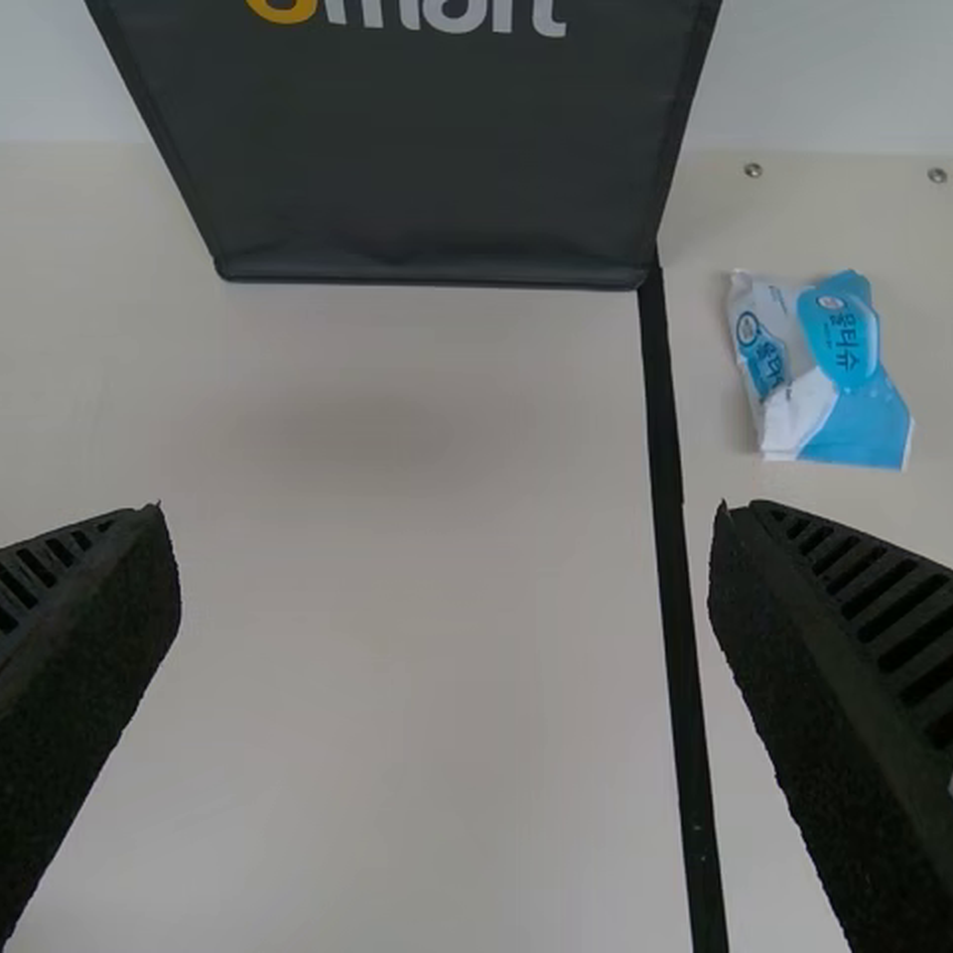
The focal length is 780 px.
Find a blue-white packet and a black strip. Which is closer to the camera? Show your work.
Blue-white packet: at (826, 406), depth ≈ 45.1 cm
Black strip: at (654, 342), depth ≈ 52.2 cm
Comparison: 45.1 < 52.2
Answer: blue-white packet
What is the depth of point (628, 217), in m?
0.49
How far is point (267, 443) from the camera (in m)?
0.49
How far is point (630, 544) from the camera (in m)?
0.46
